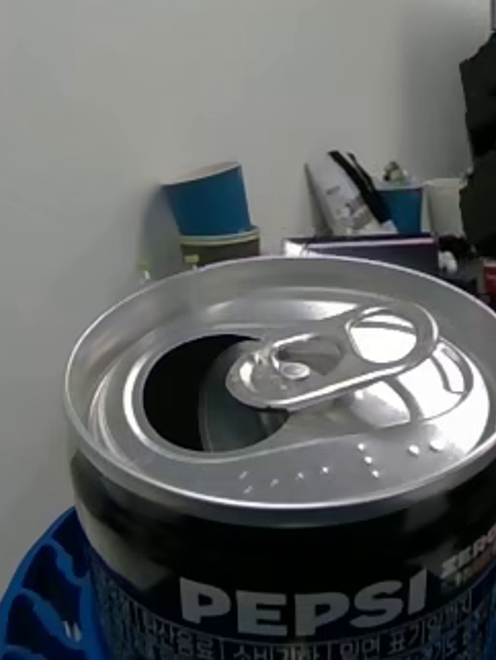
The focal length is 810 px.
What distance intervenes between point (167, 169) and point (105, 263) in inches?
11.79

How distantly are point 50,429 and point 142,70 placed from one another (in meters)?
0.83

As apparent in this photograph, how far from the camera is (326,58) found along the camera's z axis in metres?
2.52

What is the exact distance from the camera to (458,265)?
2.37 metres

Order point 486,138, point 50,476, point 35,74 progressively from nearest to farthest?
1. point 486,138
2. point 35,74
3. point 50,476

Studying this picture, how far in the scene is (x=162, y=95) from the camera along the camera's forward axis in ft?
6.30

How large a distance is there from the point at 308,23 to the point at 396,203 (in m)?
0.66

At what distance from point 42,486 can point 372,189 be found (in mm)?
1420

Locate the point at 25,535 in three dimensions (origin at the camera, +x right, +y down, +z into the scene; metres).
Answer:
(-0.451, 0.415, 1.725)

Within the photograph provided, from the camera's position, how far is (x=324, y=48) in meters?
2.51

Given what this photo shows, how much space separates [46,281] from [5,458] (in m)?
0.36

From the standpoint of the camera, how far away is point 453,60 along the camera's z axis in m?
3.39

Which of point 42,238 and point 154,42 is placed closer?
point 42,238

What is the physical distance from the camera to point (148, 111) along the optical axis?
1.89 meters

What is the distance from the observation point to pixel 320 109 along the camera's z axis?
251.6cm

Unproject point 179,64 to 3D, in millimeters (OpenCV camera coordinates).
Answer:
(-171, -658, 1951)

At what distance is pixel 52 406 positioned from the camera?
1743 millimetres

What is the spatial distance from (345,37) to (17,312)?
1.57 m

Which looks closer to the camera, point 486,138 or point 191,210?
point 486,138

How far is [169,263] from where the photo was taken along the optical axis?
6.555ft

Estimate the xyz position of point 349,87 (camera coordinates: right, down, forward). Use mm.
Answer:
(344, -824, 2654)

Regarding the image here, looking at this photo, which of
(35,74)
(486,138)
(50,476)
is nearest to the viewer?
(486,138)

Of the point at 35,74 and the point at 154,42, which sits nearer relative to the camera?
the point at 35,74
